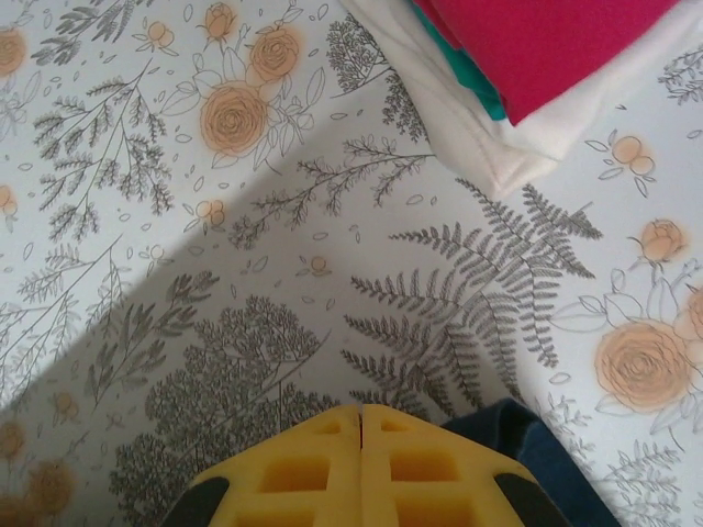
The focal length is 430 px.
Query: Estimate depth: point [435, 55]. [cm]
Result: 18.1 cm.
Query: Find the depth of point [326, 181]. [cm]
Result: 22.3 cm.
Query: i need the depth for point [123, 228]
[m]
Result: 0.245 m.
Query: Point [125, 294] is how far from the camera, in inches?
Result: 9.6 in.
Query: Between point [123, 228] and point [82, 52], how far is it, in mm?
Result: 110 mm.
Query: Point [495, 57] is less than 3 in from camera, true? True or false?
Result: False.
